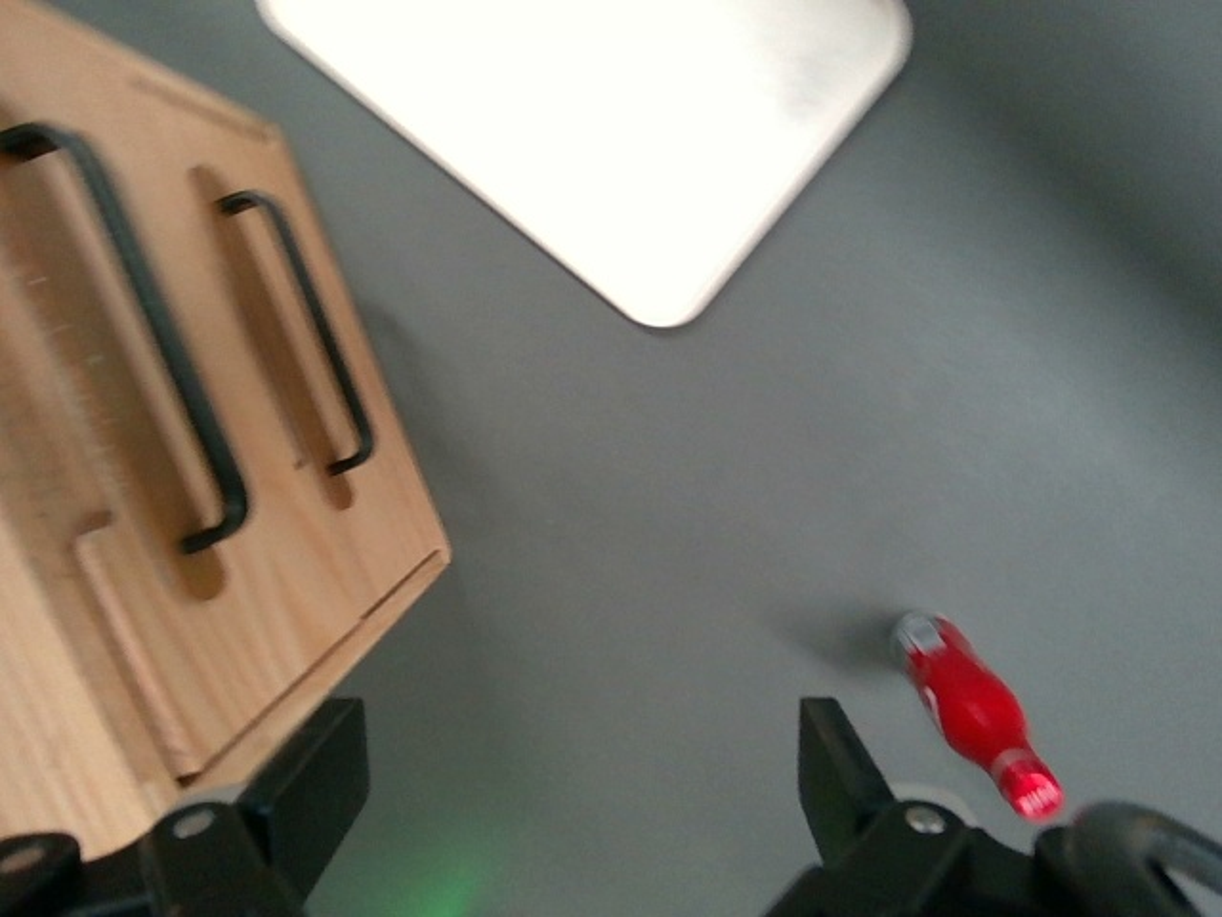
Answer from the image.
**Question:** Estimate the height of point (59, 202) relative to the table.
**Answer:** Point (59, 202) is 26 centimetres above the table.

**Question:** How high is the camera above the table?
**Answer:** The lens's height over the table is 54 centimetres.

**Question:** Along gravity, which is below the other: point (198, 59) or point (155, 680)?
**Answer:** The one that's lower is point (198, 59).

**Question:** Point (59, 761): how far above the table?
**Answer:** Relative to the table, the height of point (59, 761) is 34 centimetres.

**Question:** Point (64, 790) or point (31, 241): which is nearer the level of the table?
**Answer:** Of point (64, 790) and point (31, 241), point (31, 241) is lower.

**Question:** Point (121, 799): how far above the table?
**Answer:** Relative to the table, the height of point (121, 799) is 34 centimetres.

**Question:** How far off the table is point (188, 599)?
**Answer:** Measured up from the table, point (188, 599) is at 28 centimetres.

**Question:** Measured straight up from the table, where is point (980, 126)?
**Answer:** Relative to the table, the height of point (980, 126) is 0 centimetres.

